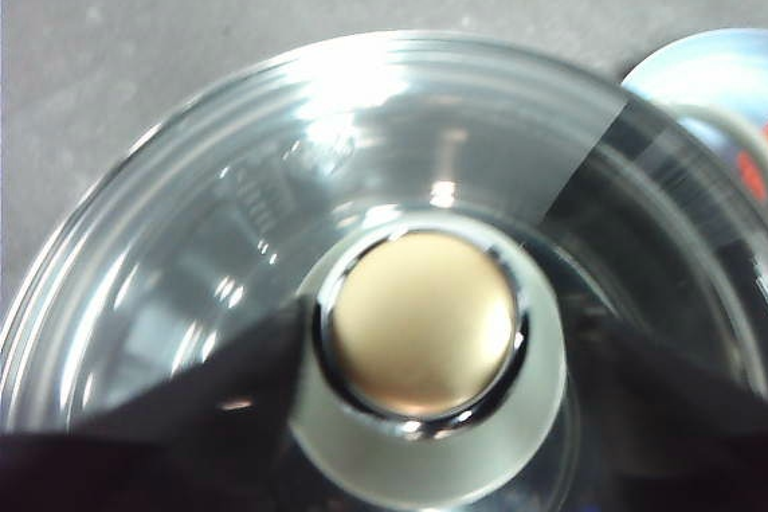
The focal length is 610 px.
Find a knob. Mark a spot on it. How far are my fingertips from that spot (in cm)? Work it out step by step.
Where the fingertips would meet: pixel (439, 313), depth ≈ 13.3 cm
Knob: pixel (422, 325), depth ≈ 12.4 cm
Ahead = object depth - fingertip depth = 12.4 - 13.3 = -0.9 cm
Right of the fingertips ≈ -0.3 cm
Down from the fingertips ≈ 0.1 cm
Straight-line distance = √(ahead² + right² + down²) = √((-0.9)² + (-0.3)² + 0.1²) = 1.0 cm
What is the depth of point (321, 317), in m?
0.123
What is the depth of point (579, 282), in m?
0.242
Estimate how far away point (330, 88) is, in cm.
22.2
